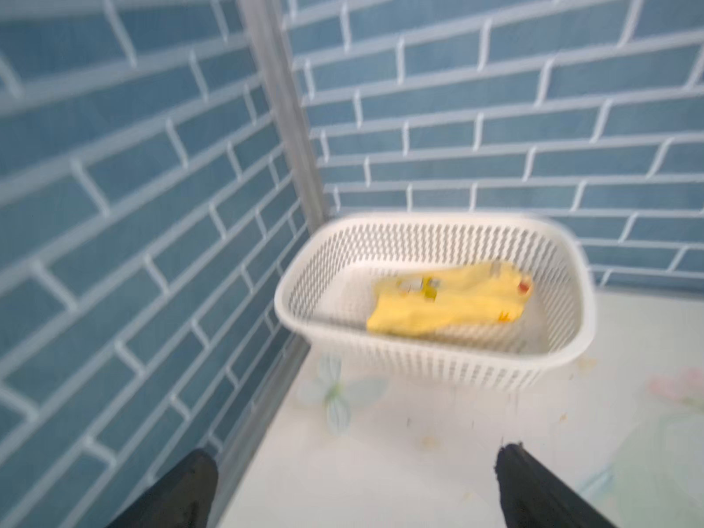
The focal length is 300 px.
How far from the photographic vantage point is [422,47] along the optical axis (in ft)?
1.159

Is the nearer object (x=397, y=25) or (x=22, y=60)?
(x=22, y=60)

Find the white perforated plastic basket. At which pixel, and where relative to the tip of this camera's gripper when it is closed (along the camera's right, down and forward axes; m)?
(444, 370), offset (0.102, 0.056, 0.229)

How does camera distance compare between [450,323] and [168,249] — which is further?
[450,323]

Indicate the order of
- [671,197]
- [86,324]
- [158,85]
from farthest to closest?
[671,197] → [158,85] → [86,324]

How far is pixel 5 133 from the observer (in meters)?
0.197

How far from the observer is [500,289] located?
0.379 meters

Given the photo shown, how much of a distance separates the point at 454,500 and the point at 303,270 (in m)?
0.314

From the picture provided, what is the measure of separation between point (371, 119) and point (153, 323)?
13.90 inches

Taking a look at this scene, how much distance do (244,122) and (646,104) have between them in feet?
1.447

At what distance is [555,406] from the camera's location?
0.991 ft

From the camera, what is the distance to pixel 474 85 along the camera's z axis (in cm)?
35.3

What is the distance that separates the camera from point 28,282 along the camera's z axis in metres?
0.208

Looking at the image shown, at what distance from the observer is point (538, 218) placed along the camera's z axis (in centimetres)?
39.6

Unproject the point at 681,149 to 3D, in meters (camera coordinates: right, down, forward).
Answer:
(0.339, -0.110, 0.305)

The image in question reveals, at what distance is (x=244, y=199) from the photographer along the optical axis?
1.293 ft

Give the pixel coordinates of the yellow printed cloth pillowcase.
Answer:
(444, 302)

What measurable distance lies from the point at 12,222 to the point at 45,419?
136 mm

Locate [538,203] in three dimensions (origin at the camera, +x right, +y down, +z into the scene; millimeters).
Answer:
(247, -73, 391)
